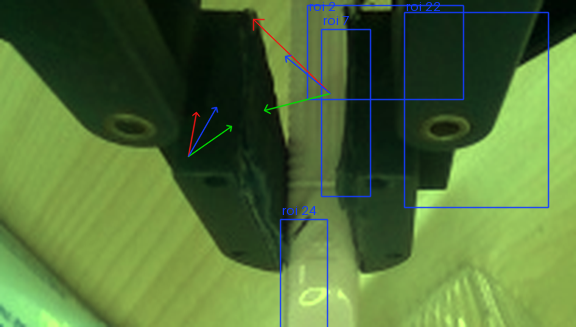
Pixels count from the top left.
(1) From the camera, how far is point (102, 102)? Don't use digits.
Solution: Eight centimetres
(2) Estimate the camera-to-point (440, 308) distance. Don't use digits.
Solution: Twenty-two centimetres
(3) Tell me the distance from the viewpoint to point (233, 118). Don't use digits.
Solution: Eight centimetres
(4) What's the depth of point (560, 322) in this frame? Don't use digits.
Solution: Twenty-four centimetres
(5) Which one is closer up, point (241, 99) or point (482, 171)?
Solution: Point (241, 99)
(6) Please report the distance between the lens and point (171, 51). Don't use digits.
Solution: Eight centimetres
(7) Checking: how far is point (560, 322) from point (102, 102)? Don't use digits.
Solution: Twenty-two centimetres
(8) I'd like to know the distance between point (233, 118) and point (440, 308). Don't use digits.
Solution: Seventeen centimetres
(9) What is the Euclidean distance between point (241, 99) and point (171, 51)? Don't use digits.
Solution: One centimetre
